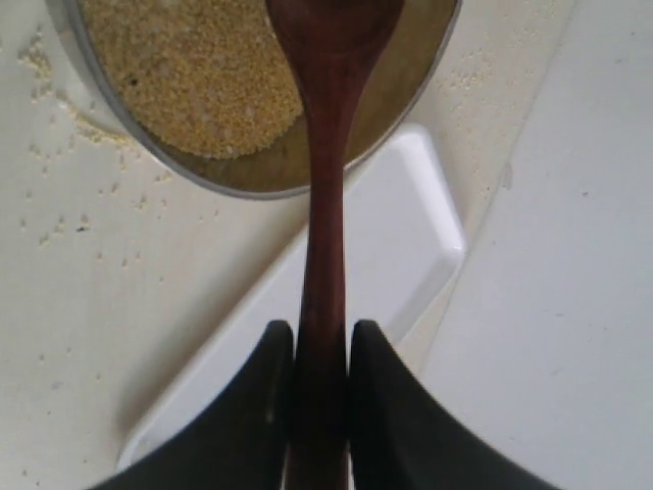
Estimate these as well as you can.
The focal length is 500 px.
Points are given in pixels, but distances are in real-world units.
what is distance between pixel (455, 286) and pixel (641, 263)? approx. 16.0 cm
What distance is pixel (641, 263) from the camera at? approx. 37.0 cm
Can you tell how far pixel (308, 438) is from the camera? approx. 9.5 cm
